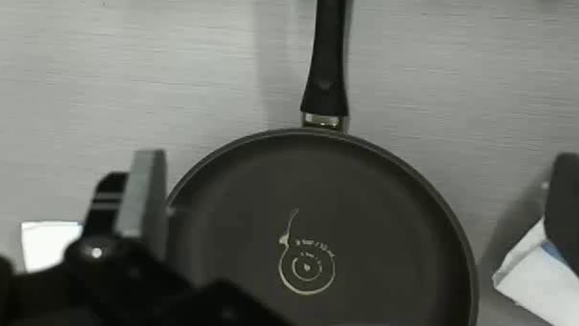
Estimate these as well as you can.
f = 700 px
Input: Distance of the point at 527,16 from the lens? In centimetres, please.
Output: Approx. 65.8 cm
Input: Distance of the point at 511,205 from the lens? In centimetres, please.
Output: Approx. 70.3 cm
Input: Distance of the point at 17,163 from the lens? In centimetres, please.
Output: Approx. 79.7 cm
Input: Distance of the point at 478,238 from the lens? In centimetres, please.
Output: Approx. 71.9 cm
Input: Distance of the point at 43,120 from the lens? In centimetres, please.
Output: Approx. 77.8 cm
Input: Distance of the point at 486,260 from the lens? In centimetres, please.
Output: Approx. 72.4 cm
